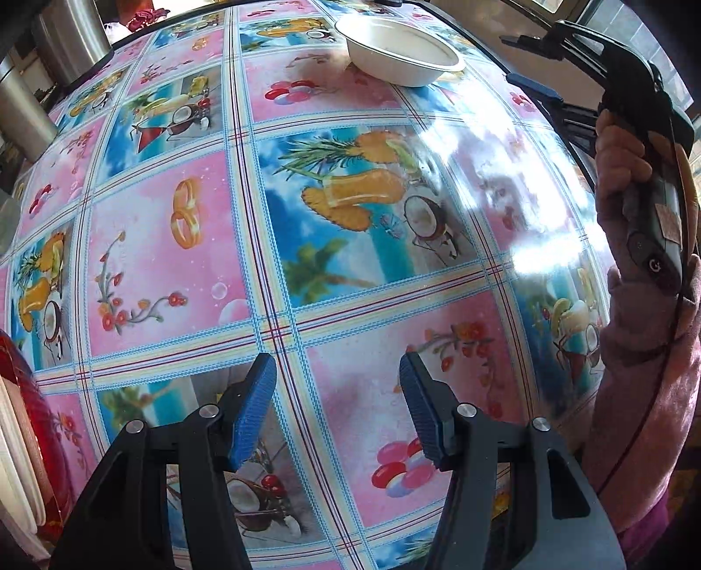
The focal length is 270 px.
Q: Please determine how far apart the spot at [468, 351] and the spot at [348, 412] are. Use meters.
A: about 0.08 m
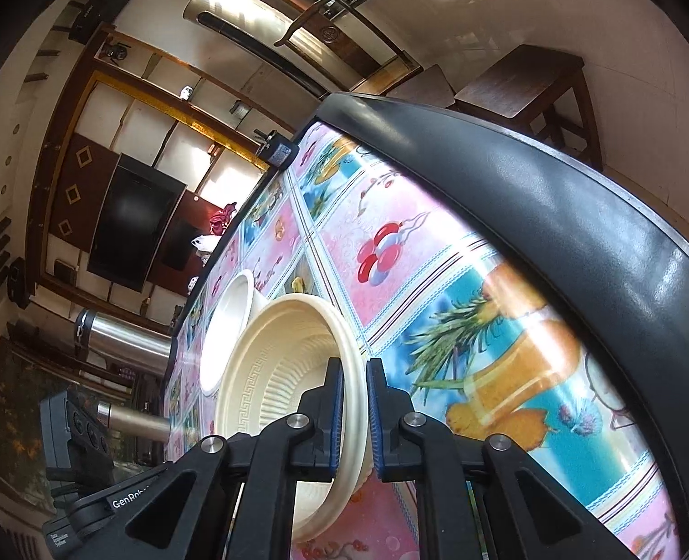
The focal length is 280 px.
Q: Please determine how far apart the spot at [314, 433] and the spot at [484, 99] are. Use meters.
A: about 0.82 m
